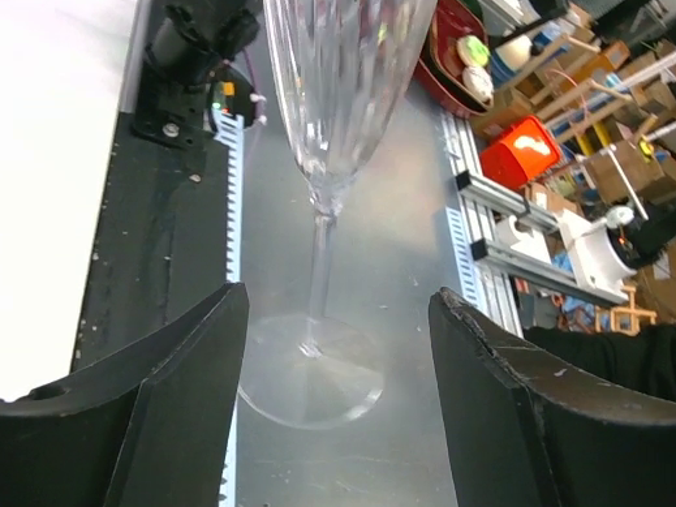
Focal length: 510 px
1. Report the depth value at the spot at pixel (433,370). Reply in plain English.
Along the camera's viewing axis, the spot at pixel (433,370) is 58.7 centimeters out.
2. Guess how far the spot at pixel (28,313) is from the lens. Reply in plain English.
The scene depth at the spot at pixel (28,313) is 34.8 centimeters.
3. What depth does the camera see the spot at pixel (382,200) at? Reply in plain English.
Seen from the camera, the spot at pixel (382,200) lies at a depth of 66.1 centimeters.
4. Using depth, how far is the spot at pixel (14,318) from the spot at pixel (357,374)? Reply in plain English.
The distance of the spot at pixel (14,318) from the spot at pixel (357,374) is about 30.4 centimeters.
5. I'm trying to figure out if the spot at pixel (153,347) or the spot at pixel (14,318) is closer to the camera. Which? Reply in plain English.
In the comparison between the spot at pixel (153,347) and the spot at pixel (14,318), the closer to the camera is the spot at pixel (153,347).
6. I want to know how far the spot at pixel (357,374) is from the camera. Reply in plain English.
The distance between the lens and the spot at pixel (357,374) is 51.3 centimeters.
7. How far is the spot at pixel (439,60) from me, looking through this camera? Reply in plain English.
The camera is separated from the spot at pixel (439,60) by 93.6 centimeters.
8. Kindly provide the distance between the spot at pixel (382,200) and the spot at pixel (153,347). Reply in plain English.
The spot at pixel (382,200) and the spot at pixel (153,347) sit about 57.8 centimeters from each other.
